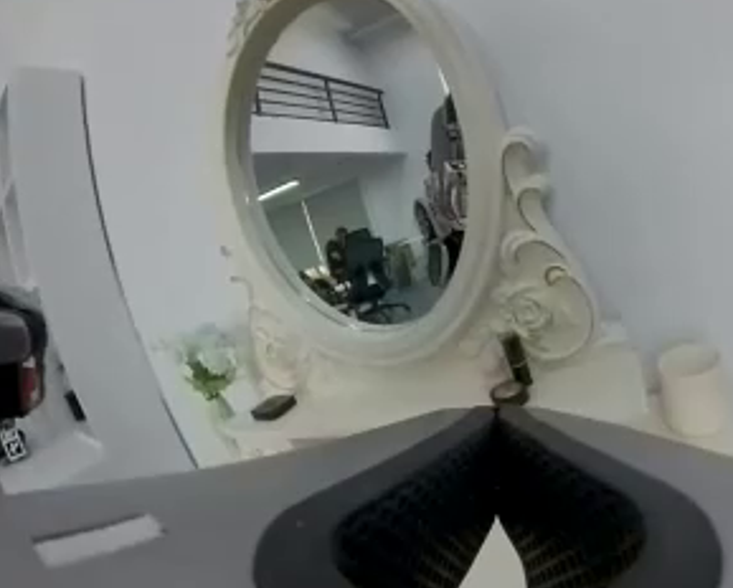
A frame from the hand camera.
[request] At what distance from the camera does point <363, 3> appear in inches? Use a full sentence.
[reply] Along the camera's viewing axis, point <363, 3> is 20.3 inches out.
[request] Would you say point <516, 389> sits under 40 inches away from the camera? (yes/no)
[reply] Yes
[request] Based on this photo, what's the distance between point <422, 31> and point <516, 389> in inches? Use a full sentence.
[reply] Point <422, 31> and point <516, 389> are 20.8 inches apart.
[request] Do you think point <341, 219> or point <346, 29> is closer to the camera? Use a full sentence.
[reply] Depth-wise, of point <341, 219> and point <346, 29>, the nearer is point <346, 29>.
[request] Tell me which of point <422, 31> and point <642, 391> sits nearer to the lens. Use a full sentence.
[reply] From the camera's viewpoint, the closer of point <422, 31> and point <642, 391> is point <642, 391>.
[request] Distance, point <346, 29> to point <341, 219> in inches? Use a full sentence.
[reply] The estimated distance from point <341, 219> to point <346, 29> is 12.9 inches.
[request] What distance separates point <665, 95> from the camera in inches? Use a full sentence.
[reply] Looking through the camera, point <665, 95> is about 13.6 inches away.
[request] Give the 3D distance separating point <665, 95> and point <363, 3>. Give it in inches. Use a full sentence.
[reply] The vector from point <665, 95> to point <363, 3> has a length of 19.1 inches.
